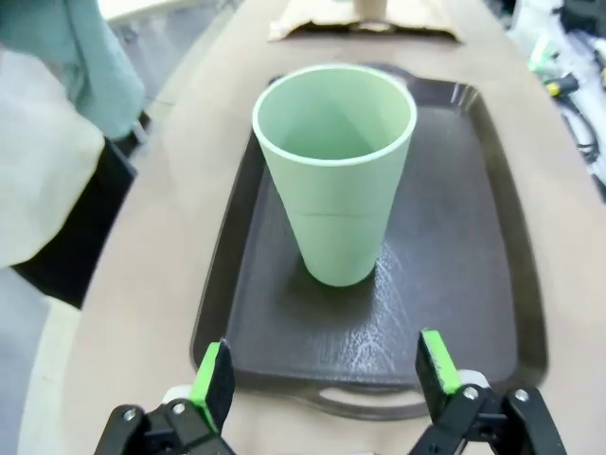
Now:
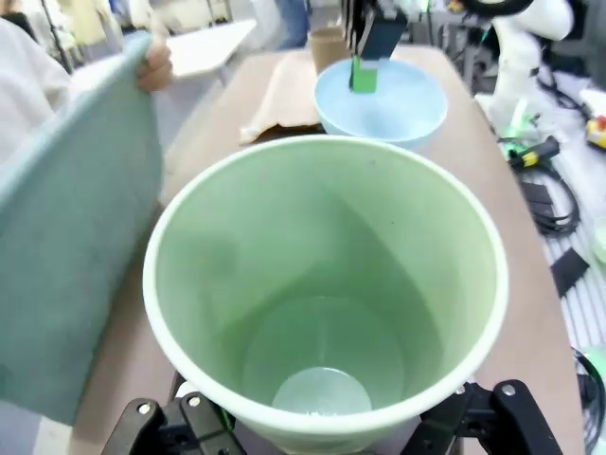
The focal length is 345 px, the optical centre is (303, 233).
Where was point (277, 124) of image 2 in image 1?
[310, 21]
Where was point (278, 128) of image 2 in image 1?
[311, 25]
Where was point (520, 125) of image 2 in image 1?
[540, 60]
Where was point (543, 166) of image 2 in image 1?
[563, 99]
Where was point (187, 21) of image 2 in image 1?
out of view
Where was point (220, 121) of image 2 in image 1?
[243, 24]
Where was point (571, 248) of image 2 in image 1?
[595, 174]
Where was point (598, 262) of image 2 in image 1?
out of view
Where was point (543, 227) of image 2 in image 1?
hidden
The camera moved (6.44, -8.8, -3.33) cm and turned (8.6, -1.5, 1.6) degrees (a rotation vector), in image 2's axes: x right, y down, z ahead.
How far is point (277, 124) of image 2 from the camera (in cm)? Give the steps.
In image 1: (310, 21)
Lens distortion: too large to triangulate
Depth ≈ 61.7 cm
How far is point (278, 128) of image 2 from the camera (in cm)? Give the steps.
In image 1: (311, 25)
Lens distortion: too large to triangulate
Depth ≈ 62.4 cm
